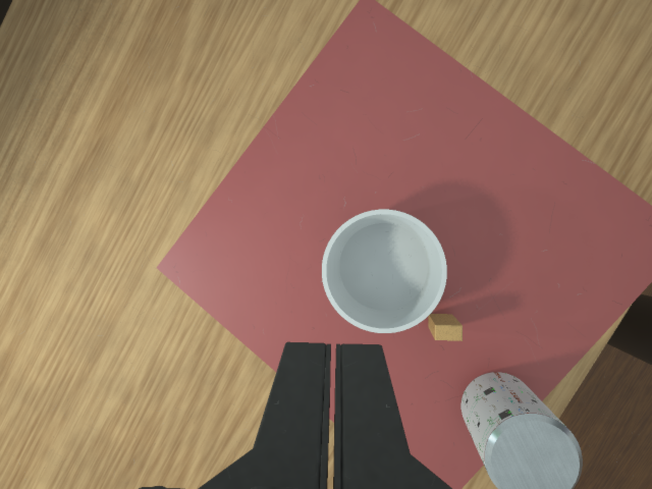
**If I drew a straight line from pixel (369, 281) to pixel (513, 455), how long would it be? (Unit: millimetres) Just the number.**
202

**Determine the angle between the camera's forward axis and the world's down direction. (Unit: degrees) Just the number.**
8

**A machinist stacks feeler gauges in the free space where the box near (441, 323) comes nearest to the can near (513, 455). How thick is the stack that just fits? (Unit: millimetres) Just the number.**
56

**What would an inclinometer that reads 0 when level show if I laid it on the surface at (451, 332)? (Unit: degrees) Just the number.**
0

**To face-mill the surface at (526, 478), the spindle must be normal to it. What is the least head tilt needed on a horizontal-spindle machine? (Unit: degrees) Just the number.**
90

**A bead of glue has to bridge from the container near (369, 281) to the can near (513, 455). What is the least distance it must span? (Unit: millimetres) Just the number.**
93

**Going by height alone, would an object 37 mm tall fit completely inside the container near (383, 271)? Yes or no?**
Yes.

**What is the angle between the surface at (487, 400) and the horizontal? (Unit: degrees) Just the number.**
90

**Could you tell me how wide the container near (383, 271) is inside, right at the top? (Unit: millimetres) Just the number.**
107

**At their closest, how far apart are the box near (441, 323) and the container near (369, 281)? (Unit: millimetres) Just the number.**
12

